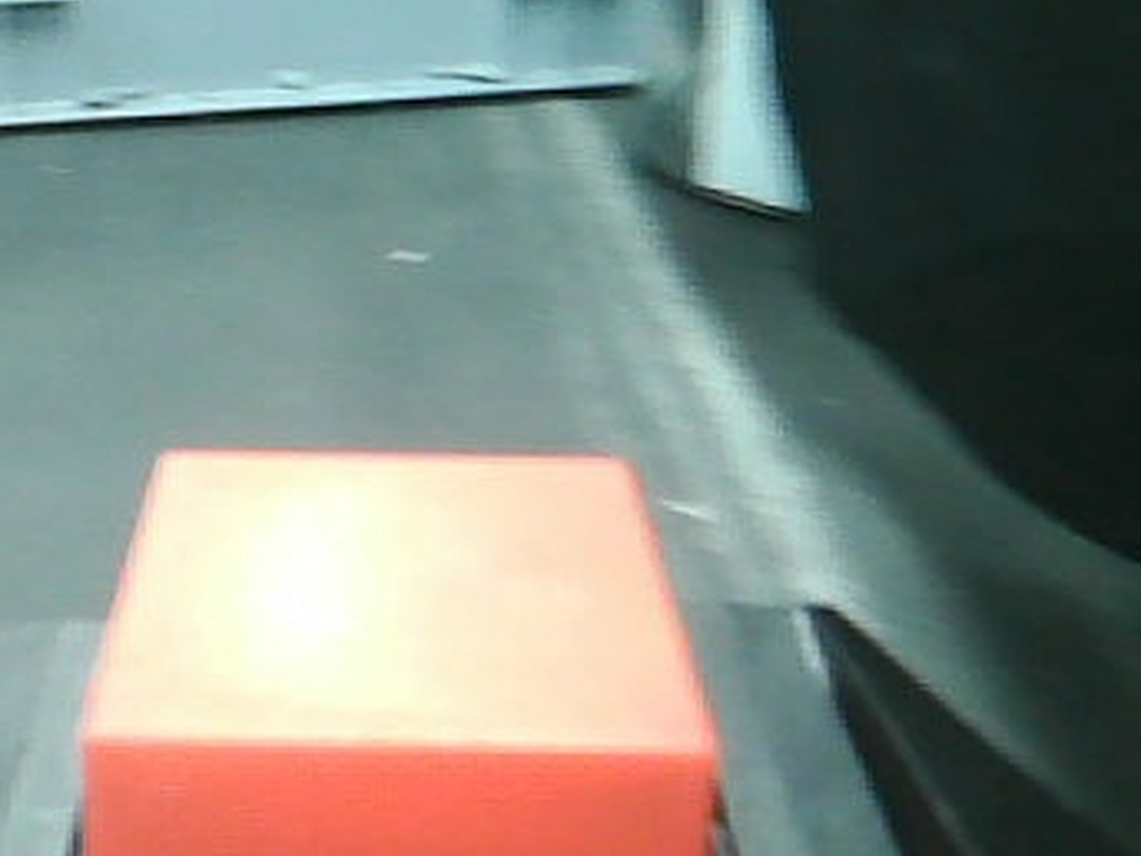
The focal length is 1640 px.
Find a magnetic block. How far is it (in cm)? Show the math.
Pixel: (406, 744)
Opposite edges: (87, 789), (714, 789)
Apparent size = 714 − 87 = 627 px
Physical size ≈ 3.2 cm
Depth = focal length × physical size ÷ apparent size = 1640 × 3.2 ÷ 627 = 8.4 cm
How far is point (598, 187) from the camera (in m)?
0.795
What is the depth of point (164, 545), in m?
0.101
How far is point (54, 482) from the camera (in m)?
0.564
